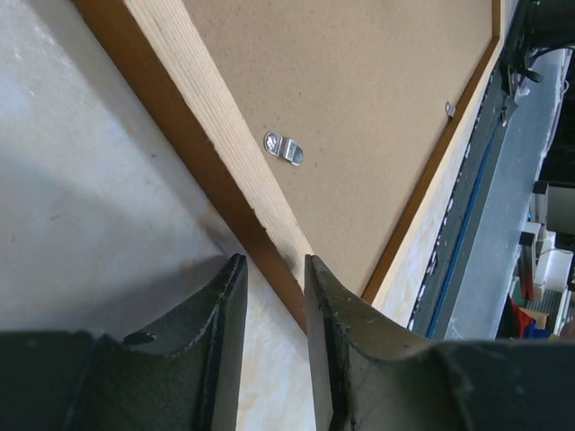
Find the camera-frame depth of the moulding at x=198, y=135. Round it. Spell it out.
eleven centimetres
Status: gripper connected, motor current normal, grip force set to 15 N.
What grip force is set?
15 N
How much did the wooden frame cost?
Can't tell from the photo
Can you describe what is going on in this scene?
A wooden frame with a flat brown panel lies on a pale surface, with small metal fittings on the panel. The dark fingers of a gripper are at the bottom, close to a corner of the frame. Some blurry clutter is visible off to the right.
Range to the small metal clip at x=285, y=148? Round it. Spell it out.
sixteen centimetres
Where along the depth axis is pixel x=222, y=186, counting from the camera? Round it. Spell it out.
thirteen centimetres
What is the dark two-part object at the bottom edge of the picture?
The gripper's fingers
